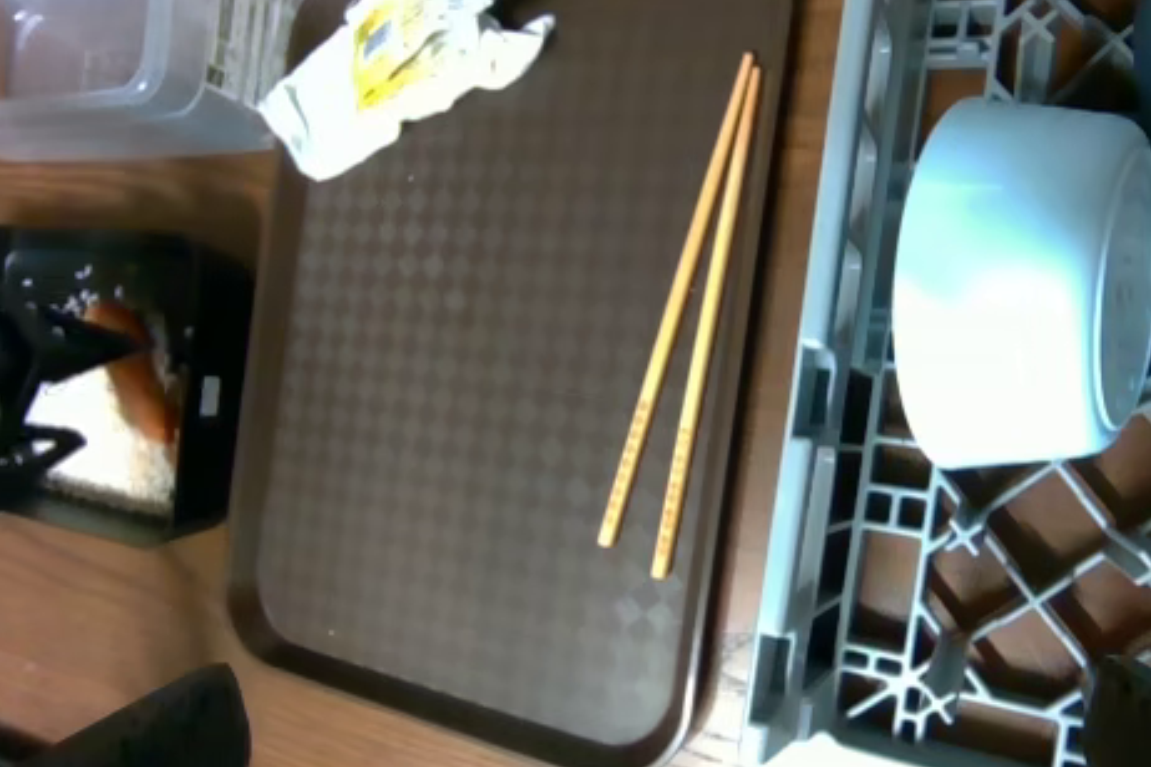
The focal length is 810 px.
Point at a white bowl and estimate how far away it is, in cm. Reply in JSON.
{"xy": [1032, 275], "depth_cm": 20.4}
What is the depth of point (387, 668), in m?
0.45
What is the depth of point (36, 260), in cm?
57.2
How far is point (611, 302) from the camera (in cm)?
39.7
